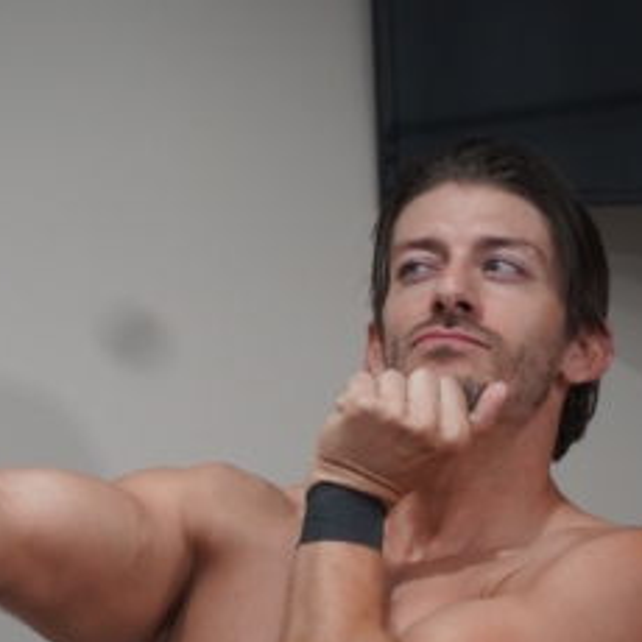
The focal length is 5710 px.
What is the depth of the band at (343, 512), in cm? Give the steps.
Opposite edges: (304, 511), (384, 523)
Real span ≈ 5.8 cm
Apparent span = sqrt((384 - 304)^2 + (523 - 511)^2) = 81 px
Depth = focal length * real span / apparent span = 5710 * 5.8 / 81 = 408.9 cm
